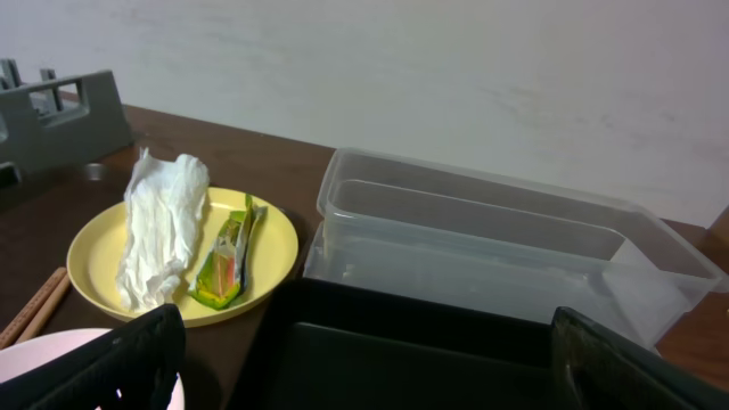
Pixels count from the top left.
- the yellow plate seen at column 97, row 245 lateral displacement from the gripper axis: left: 231 millimetres
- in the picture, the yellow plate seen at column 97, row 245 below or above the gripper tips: above
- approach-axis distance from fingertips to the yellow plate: 202 millimetres
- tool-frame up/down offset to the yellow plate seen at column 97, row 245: down: 95 millimetres
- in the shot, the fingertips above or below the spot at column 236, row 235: below
